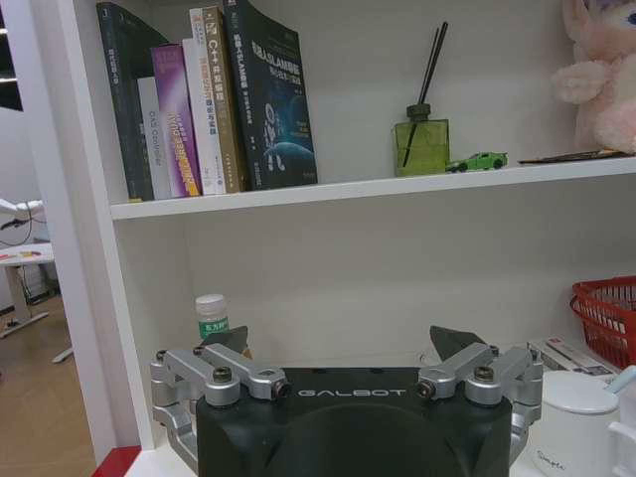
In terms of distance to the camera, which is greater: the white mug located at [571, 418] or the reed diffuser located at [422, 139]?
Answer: The reed diffuser, I'd say.
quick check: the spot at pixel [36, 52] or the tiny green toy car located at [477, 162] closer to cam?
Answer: The closer one is the tiny green toy car located at [477, 162].
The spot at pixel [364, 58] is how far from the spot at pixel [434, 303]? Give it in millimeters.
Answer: About 463 millimeters apart.
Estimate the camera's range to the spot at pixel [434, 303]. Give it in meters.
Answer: It's 0.748 meters away.
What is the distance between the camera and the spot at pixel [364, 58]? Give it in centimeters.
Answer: That's 67.2 centimeters.
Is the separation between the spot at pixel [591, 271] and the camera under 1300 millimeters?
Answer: yep
